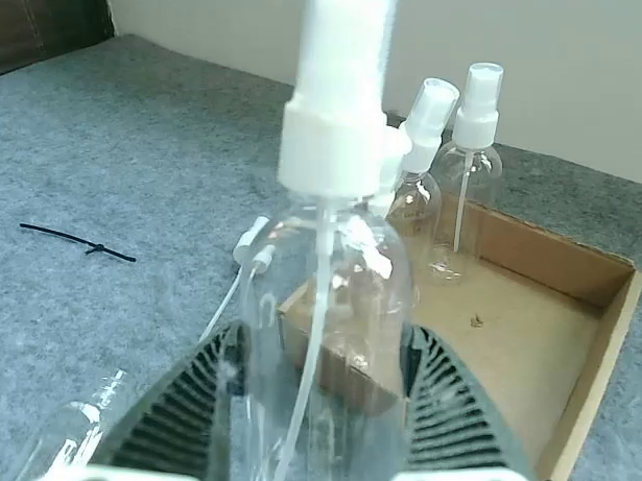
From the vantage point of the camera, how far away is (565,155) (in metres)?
0.43

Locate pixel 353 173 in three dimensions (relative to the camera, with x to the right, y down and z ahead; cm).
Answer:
(0.7, -1.4, 9.8)

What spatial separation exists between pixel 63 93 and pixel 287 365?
0.57 m

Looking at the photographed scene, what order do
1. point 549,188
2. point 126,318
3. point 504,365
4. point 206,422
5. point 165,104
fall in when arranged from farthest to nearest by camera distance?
point 165,104, point 549,188, point 126,318, point 504,365, point 206,422

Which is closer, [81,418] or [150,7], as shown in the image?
[81,418]

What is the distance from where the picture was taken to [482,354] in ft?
0.91

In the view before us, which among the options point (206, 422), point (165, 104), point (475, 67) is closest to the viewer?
point (206, 422)

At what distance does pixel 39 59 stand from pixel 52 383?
543mm

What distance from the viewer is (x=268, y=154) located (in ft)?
1.47

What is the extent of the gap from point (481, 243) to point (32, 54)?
63.2 cm

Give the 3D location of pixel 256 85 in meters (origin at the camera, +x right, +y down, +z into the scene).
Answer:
(-0.077, -0.186, 0.567)

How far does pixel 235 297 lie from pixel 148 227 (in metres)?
0.11

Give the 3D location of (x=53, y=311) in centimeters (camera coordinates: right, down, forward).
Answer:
(-17.2, 4.6, 30.7)

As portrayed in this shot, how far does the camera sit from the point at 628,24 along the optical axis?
350 mm

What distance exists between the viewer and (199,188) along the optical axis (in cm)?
40.8

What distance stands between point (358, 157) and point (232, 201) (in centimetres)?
30.7

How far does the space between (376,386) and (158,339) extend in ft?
0.69

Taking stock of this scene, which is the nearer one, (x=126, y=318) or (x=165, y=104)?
(x=126, y=318)

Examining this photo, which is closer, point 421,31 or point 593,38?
point 593,38

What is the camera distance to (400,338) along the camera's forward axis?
0.371 feet

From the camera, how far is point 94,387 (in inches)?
10.44

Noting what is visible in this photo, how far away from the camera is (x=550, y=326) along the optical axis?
29.1 centimetres

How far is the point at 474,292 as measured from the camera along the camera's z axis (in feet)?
1.03
